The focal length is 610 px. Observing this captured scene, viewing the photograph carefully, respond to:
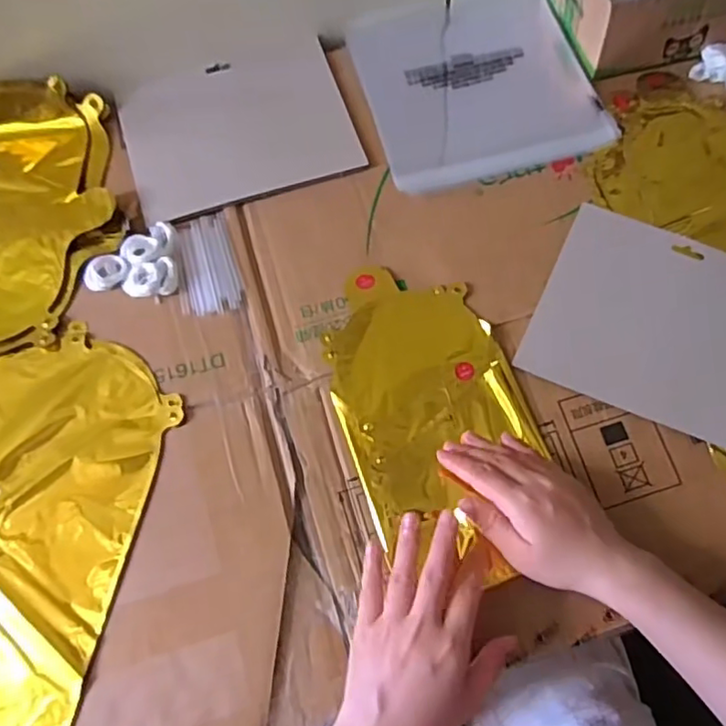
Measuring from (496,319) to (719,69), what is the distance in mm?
337

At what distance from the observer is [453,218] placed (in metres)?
0.538

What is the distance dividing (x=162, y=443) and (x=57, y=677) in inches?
6.76

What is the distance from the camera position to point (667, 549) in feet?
1.331

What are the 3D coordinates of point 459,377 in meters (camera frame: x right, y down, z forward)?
(0.078, 0.013, 0.466)

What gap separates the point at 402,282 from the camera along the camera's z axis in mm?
511

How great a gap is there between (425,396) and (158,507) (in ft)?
0.697

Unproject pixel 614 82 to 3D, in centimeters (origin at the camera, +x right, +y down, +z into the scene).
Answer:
(24.1, -25.7, 58.3)

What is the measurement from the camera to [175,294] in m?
0.531

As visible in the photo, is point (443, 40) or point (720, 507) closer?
point (720, 507)

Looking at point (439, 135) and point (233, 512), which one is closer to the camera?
point (233, 512)

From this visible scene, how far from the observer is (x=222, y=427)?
1.561 ft

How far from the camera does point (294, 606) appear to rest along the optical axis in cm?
41.7

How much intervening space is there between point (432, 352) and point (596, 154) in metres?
0.248

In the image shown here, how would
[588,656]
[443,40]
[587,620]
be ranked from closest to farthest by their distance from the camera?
[587,620]
[588,656]
[443,40]

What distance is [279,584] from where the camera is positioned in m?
0.422

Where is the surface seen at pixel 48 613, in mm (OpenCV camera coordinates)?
(-213, 175, 430)

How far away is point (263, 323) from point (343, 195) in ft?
0.456

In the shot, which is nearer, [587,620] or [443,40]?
[587,620]

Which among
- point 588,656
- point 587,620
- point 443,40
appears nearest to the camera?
point 587,620

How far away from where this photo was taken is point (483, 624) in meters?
0.398

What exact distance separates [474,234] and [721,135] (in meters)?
0.249

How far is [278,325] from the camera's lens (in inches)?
20.10
